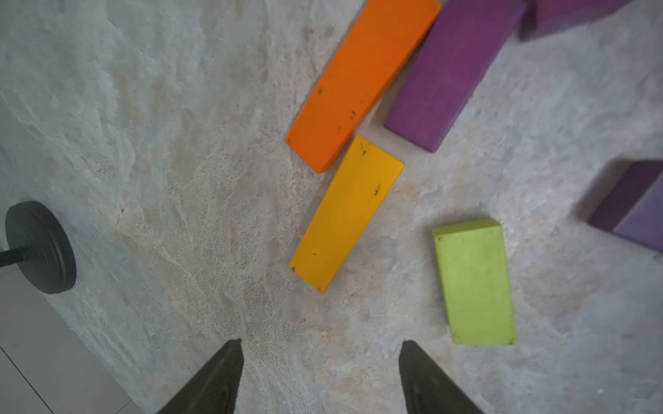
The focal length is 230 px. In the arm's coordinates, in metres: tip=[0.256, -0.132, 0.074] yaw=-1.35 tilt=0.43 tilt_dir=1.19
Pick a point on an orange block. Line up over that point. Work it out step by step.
Orange block: at (390, 29)
Going straight down, the gripper lands at: (356, 276)
Error right in the image: about 0.016 m
Error up in the image: about 0.126 m
Image right, in the arm's axes = (cos(yaw), sin(yaw)) = (cos(-1.35), sin(-1.35)) = (0.219, -0.976)
Image up, in the arm's axes = (-sin(yaw), cos(yaw)) = (0.976, 0.219)
Move = error right * image right + error up * image up = 0.016 * (0.219, -0.976) + 0.126 * (0.976, 0.219) = (0.126, 0.012) m
Target = tip + move = (0.256, -0.132) + (0.126, 0.012) = (0.382, -0.120) m
Length of the move = sqrt(0.126^2 + 0.012^2) = 0.127 m
Lined up to begin with (within 0.02 m)? 0.127 >= 0.02, so no
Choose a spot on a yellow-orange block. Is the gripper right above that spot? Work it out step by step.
Yellow-orange block: at (369, 170)
Going straight down, the gripper lands at: (356, 276)
Error right in the image: about 0.009 m
Error up in the image: about 0.066 m
Image right, in the arm's axes = (cos(yaw), sin(yaw)) = (cos(-1.35), sin(-1.35)) = (0.219, -0.976)
Image up, in the arm's axes = (-sin(yaw), cos(yaw)) = (0.976, 0.219)
Move = error right * image right + error up * image up = 0.009 * (0.219, -0.976) + 0.066 * (0.976, 0.219) = (0.066, 0.006) m
Target = tip + move = (0.256, -0.132) + (0.066, 0.006) = (0.322, -0.126) m
Length of the move = sqrt(0.066^2 + 0.006^2) = 0.066 m
Lined up (within 0.02 m)? 0.066 >= 0.02, so no
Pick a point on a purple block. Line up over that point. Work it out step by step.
Purple block: at (473, 26)
Going straight down, the gripper lands at: (356, 276)
Error right in the image: about 0.049 m
Error up in the image: about 0.120 m
Image right, in the arm's axes = (cos(yaw), sin(yaw)) = (cos(-1.35), sin(-1.35)) = (0.219, -0.976)
Image up, in the arm's axes = (-sin(yaw), cos(yaw)) = (0.976, 0.219)
Move = error right * image right + error up * image up = 0.049 * (0.219, -0.976) + 0.120 * (0.976, 0.219) = (0.128, -0.022) m
Target = tip + move = (0.256, -0.132) + (0.128, -0.022) = (0.384, -0.154) m
Length of the move = sqrt(0.128^2 + (-0.022)^2) = 0.130 m
Lined up to begin with (within 0.02 m)? 0.130 >= 0.02, so no
